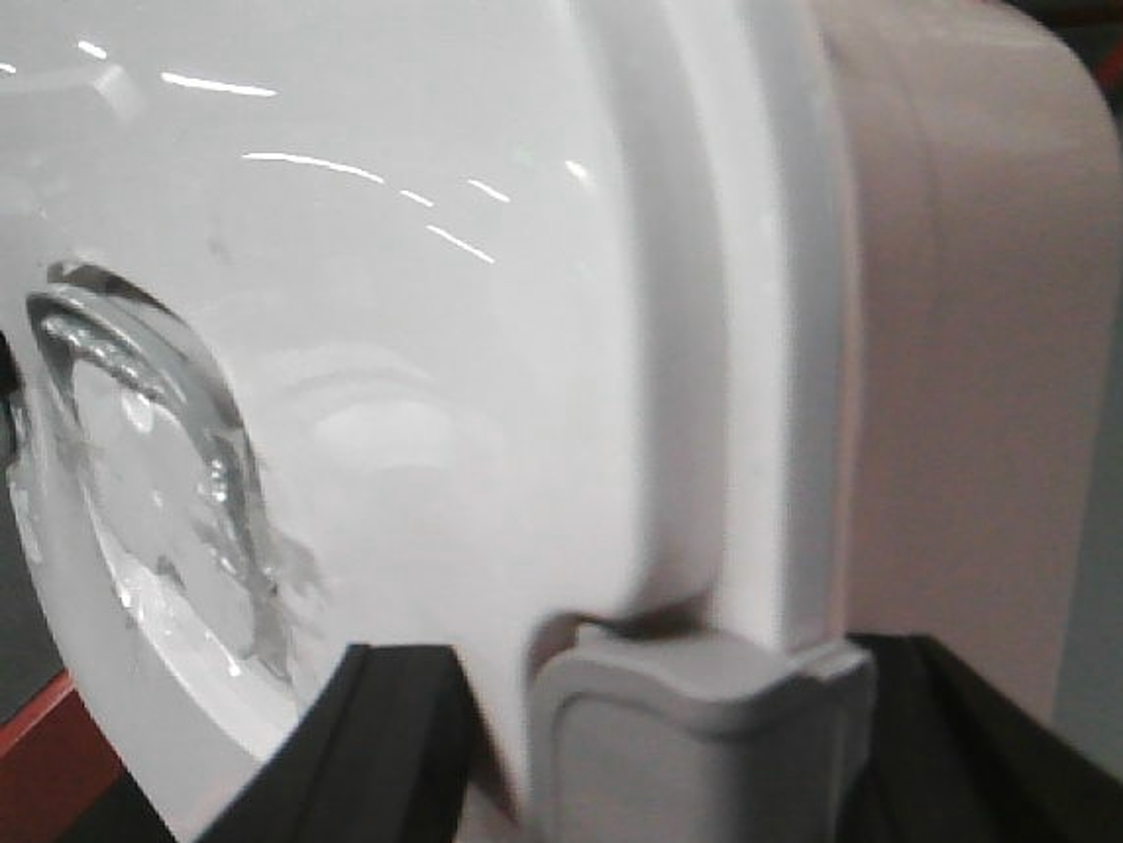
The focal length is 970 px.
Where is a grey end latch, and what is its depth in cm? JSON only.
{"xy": [699, 757], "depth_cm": 8.6}
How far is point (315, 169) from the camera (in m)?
0.114
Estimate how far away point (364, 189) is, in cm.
10.9
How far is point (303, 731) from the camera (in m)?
0.093
